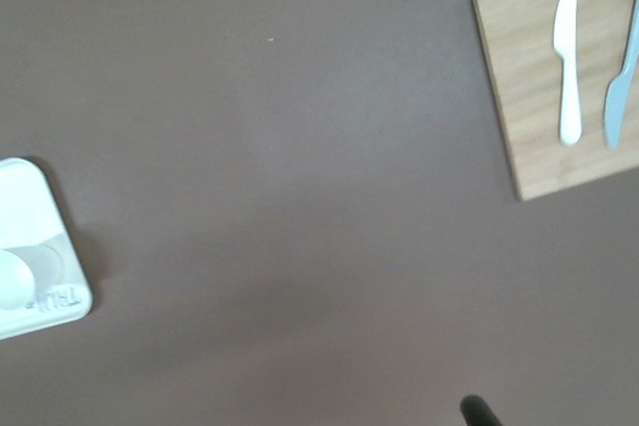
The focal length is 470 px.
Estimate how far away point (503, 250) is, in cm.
59.3
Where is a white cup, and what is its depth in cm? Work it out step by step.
Position in the image: (7, 279)
Edges: (12, 248), (20, 307)
Apparent size = √((20 − 12)² + (307 − 248)²) = 60 px
Real size ≈ 7.0 cm
Distance = focal length × real size / apparent size = 470 × 7.0 / 60 = 54.8 cm
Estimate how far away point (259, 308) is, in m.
0.63
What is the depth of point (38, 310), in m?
0.64
